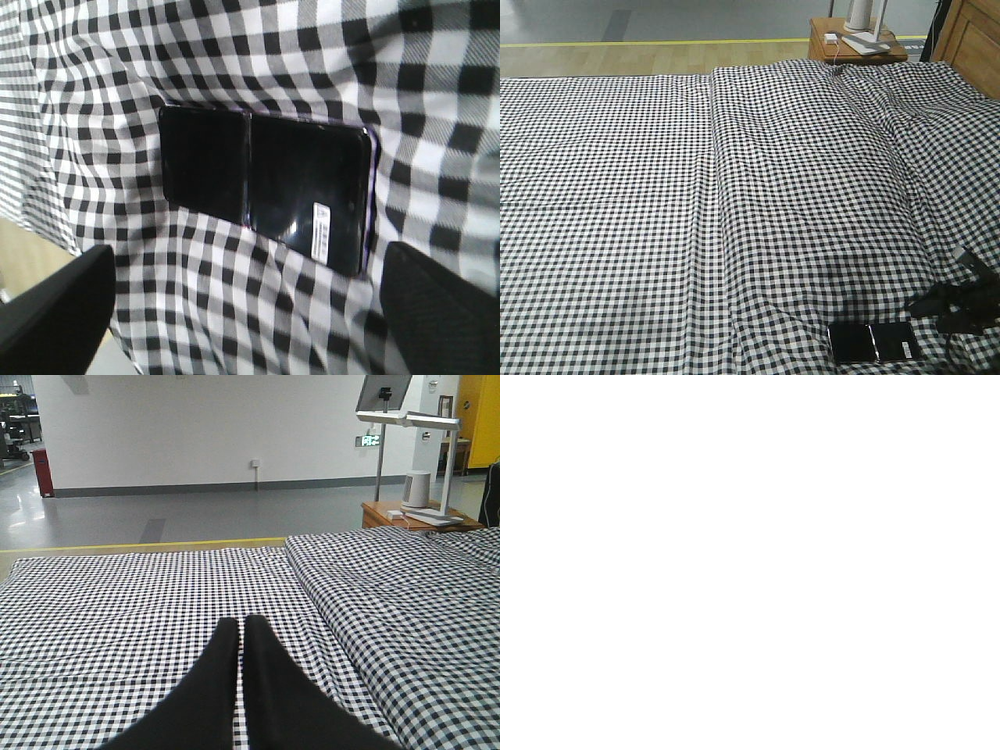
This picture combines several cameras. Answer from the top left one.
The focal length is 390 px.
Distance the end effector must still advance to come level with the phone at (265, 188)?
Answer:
Roughly 4.5 inches ahead of the tips.
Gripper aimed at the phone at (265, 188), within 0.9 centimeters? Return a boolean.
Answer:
false
